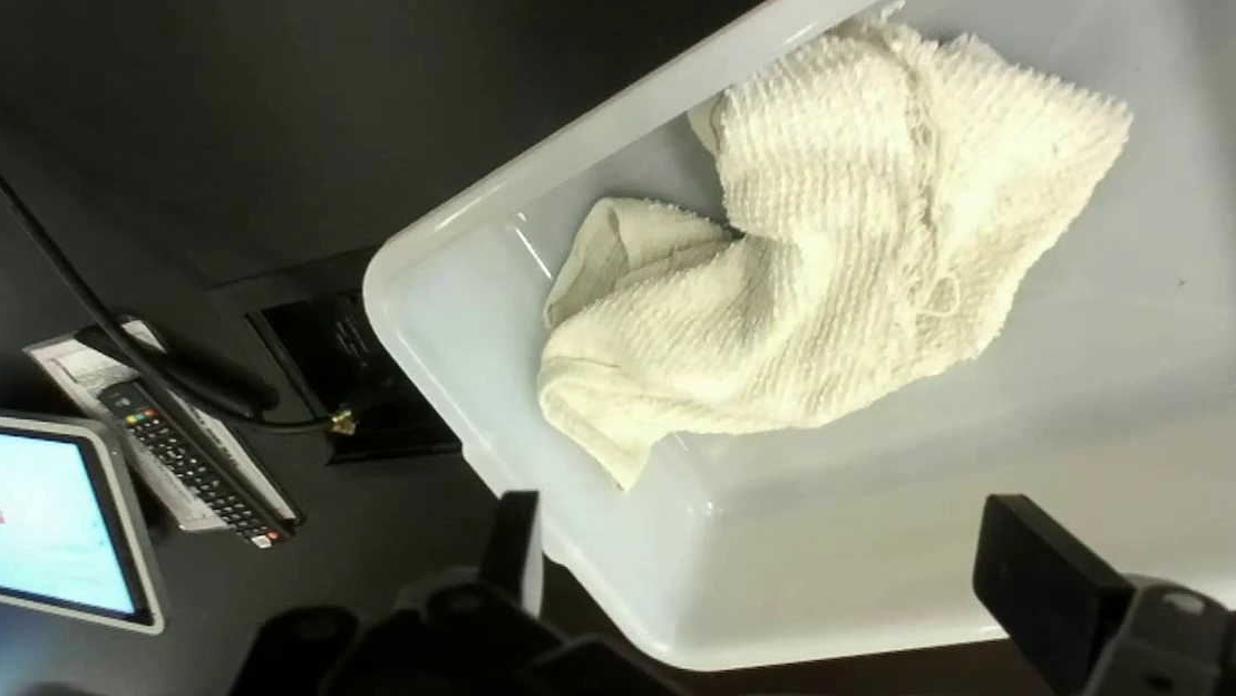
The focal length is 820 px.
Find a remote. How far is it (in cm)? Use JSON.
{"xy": [193, 463], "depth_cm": 57.6}
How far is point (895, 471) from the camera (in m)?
0.427
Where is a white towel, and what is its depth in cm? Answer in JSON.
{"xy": [827, 245], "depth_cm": 28.6}
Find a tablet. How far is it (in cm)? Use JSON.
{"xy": [15, 514], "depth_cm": 64.9}
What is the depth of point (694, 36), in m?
0.318
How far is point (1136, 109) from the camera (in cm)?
28.9
